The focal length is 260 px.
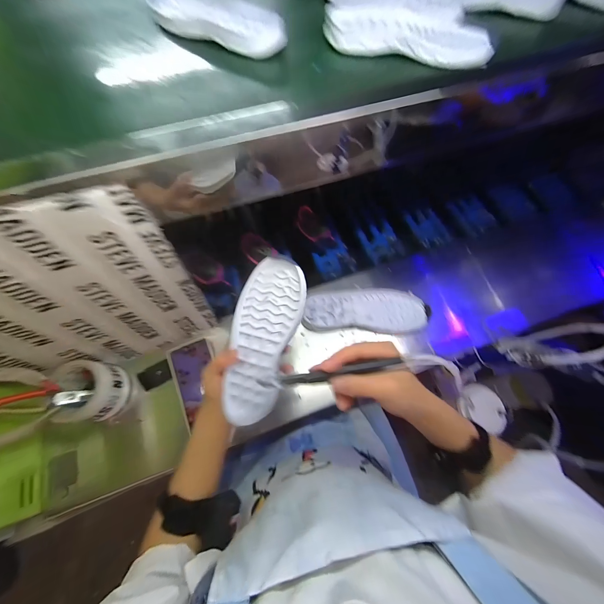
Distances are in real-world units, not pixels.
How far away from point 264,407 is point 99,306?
28.5cm

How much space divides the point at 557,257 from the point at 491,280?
1.118 ft

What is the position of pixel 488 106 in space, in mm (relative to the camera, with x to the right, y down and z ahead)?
(619, -648, 861)

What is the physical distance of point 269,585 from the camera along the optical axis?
0.205 metres

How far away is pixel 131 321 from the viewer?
1.427 ft

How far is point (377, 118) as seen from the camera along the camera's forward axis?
66.3cm

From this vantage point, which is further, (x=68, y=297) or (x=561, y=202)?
(x=561, y=202)

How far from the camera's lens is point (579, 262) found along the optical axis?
3.192ft

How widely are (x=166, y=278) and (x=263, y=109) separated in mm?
258

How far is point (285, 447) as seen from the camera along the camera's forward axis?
0.537m

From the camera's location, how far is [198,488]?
334mm

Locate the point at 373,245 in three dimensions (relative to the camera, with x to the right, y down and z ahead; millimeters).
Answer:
(190, -150, 685)

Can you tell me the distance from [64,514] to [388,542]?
0.574 metres

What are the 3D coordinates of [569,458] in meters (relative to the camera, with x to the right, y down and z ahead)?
(0.422, 0.247, 0.409)

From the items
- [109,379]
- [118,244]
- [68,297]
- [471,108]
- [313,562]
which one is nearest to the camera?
[313,562]

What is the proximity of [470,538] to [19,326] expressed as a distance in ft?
1.900

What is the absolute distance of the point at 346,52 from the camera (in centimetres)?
34.7

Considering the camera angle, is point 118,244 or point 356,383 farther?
point 118,244

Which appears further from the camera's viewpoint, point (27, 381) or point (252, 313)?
point (27, 381)

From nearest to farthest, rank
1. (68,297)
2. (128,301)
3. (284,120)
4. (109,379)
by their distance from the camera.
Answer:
(284,120) → (68,297) → (128,301) → (109,379)

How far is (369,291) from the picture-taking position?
0.583 m

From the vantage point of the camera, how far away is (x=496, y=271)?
1316mm

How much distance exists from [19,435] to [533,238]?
162.0cm
